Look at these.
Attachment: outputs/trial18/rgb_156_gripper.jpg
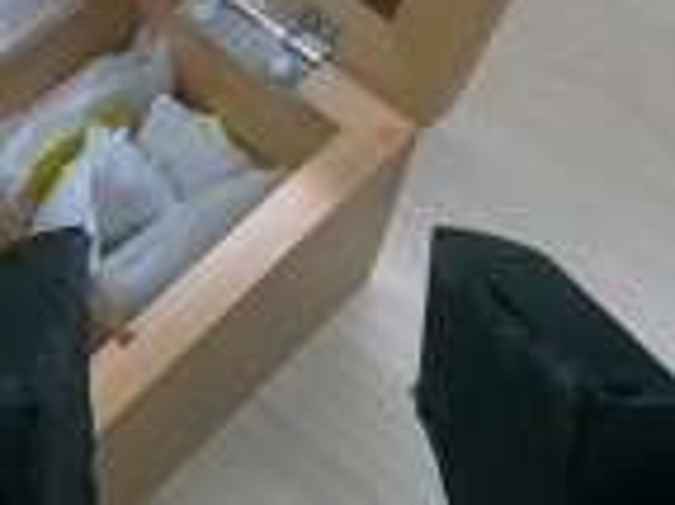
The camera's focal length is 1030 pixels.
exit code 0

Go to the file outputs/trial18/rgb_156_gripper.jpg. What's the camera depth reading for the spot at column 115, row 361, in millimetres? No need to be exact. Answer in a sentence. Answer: That's 195 mm.
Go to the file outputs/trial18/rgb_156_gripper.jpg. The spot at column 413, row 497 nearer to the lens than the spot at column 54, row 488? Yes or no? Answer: no
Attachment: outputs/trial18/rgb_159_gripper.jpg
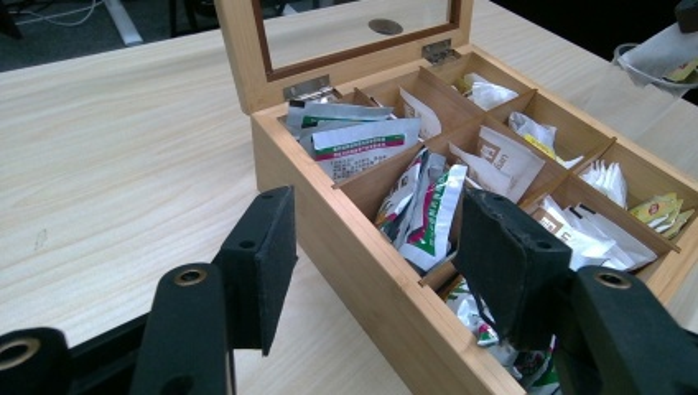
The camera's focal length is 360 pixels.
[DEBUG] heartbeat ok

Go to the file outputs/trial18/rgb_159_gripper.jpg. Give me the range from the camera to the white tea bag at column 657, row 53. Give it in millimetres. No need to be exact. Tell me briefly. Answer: Somewhere near 309 mm.
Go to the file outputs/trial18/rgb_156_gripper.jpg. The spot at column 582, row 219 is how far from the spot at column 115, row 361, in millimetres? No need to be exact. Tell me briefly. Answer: Roughly 167 mm in a straight line.
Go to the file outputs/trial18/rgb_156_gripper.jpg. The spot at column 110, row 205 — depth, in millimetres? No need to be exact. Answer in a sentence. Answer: The depth is 217 mm.
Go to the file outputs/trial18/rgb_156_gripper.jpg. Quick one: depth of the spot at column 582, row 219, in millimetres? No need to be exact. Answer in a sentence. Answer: It's about 314 mm away.
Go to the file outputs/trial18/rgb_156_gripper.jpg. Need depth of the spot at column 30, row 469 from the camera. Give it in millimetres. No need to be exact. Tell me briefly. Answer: Maybe 71 mm.
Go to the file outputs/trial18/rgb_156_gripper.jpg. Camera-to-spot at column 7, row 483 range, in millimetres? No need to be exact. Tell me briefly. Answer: Estimated at 71 mm.
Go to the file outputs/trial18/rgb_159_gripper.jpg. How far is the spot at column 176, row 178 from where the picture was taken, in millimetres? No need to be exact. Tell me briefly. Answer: Close to 284 mm.
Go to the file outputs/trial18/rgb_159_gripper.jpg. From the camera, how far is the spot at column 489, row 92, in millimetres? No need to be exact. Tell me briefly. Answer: Roughly 288 mm.
